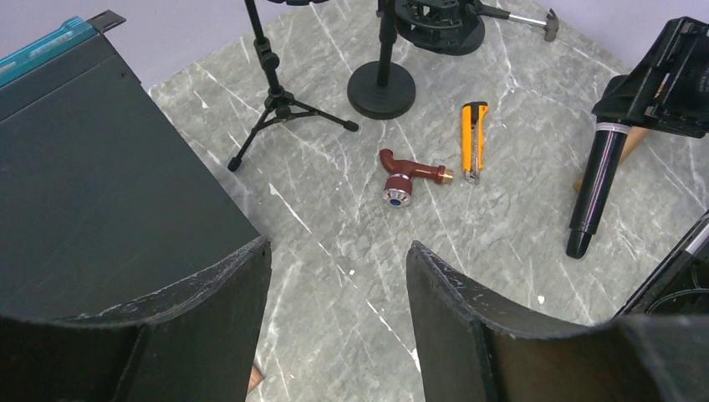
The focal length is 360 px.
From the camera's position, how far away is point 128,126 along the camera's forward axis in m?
0.281

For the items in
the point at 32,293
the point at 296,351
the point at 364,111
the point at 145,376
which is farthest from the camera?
the point at 364,111

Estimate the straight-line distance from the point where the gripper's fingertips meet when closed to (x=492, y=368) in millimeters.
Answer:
96

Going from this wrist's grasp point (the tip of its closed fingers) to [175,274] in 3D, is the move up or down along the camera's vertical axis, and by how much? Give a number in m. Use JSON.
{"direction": "down", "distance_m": 0.057}

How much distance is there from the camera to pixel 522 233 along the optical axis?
492 millimetres

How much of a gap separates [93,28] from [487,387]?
0.306 metres

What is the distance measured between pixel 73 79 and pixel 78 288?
182 mm

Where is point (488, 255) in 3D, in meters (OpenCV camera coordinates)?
(0.180, 0.070, 0.481)

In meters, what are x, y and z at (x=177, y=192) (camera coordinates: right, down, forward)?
(-0.165, -0.010, 0.338)

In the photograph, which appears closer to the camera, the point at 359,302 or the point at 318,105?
the point at 359,302

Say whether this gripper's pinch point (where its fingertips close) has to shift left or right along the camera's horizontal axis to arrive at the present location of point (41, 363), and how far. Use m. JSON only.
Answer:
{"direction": "left", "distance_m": 0.032}

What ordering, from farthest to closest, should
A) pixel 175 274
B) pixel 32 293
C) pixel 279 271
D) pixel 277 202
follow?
pixel 277 202, pixel 279 271, pixel 175 274, pixel 32 293

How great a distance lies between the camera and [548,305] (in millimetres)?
455

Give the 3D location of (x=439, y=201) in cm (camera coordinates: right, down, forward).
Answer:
(12.1, -0.3, 51.1)

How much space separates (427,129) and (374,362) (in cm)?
34.2

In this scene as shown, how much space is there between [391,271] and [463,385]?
40.4 centimetres

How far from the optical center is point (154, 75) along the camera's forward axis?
0.584 meters

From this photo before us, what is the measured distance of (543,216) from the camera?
0.502 meters

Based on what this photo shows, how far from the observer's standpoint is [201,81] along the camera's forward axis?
0.596m

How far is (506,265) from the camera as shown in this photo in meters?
0.475

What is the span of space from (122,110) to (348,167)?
311mm

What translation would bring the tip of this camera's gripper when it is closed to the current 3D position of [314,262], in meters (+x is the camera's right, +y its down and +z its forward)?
(-0.045, 0.061, 0.328)

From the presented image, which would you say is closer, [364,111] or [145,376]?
[145,376]

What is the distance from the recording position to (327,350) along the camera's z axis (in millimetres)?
435

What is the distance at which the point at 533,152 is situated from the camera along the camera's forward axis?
0.542m

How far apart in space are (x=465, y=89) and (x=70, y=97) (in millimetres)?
523
